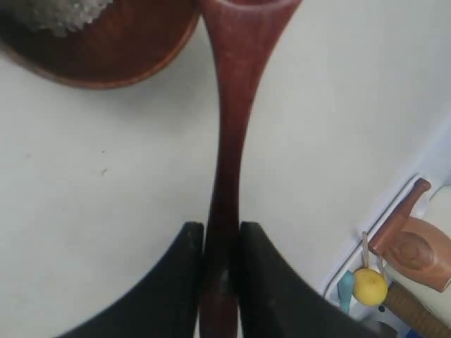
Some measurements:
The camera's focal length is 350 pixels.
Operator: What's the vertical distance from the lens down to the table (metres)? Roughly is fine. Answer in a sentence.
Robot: The camera is at 0.18 m.
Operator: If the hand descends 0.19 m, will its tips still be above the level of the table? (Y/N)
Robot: N
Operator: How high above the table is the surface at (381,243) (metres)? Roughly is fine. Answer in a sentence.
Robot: It's 0.02 m up.
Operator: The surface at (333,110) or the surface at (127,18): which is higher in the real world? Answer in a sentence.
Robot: The surface at (127,18) is higher.
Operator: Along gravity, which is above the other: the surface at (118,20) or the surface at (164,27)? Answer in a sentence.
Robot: The surface at (164,27) is higher.
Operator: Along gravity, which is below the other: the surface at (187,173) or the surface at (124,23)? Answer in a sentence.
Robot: It's the surface at (187,173).
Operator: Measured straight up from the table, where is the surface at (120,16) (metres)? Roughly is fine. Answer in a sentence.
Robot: Its height is 0.04 m.
